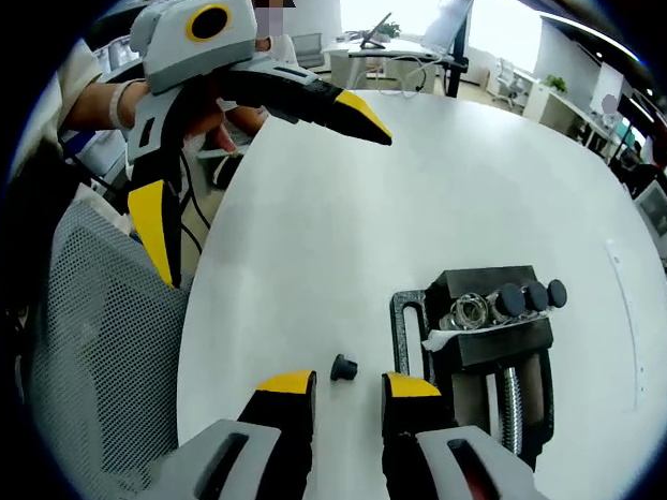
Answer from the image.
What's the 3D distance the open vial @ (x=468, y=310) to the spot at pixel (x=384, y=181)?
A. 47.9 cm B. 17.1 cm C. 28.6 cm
B
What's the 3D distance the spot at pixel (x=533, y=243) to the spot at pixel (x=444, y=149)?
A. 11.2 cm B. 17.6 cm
B
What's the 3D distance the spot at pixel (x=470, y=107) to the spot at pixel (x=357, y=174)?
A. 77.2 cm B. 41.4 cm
B
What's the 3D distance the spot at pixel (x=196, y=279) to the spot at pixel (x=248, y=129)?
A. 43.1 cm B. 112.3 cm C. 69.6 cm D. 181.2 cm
C
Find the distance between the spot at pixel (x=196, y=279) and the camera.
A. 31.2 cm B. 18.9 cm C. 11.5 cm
B
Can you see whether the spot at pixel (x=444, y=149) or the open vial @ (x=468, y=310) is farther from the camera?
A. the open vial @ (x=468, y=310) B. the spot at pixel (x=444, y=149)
B
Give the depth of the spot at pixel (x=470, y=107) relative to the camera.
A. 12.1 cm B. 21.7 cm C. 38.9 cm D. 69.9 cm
C
